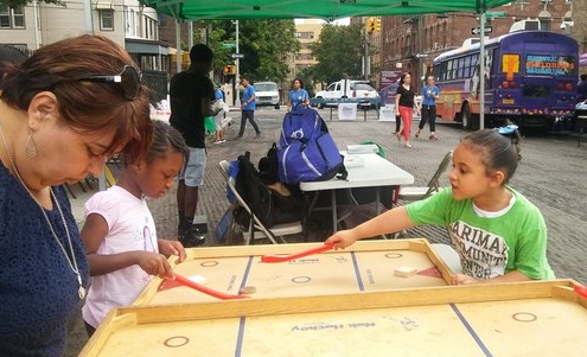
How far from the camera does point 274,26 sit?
5550cm

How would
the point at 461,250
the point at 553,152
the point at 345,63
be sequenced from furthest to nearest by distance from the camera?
the point at 345,63 → the point at 553,152 → the point at 461,250

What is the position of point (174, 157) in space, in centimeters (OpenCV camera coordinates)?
(-54, -10, 273)

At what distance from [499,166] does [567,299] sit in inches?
31.1

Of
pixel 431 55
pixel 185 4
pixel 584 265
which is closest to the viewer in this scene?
pixel 584 265

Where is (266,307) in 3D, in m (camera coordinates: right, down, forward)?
(-0.09, 0.45, 2.05)

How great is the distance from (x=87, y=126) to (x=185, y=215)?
17.0 feet

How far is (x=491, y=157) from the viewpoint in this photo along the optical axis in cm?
277

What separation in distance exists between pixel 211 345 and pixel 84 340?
2.49 metres

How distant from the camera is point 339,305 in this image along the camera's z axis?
2.08 m

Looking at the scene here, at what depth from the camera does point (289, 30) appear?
208ft

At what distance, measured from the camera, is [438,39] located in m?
50.5

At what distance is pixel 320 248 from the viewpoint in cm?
291

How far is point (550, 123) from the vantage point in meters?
20.5

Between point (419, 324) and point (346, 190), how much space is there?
171 inches

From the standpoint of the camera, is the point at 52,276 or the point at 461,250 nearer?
the point at 52,276

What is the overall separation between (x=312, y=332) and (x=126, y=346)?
59 cm

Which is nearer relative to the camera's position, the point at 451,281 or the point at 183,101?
the point at 451,281

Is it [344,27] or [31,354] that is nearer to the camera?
[31,354]

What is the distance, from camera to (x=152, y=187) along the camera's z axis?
2.69 metres

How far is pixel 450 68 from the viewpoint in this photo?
2309 cm

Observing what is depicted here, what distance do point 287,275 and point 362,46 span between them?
224 ft

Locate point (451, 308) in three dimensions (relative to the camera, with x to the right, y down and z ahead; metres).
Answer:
(0.56, 0.46, 2.08)
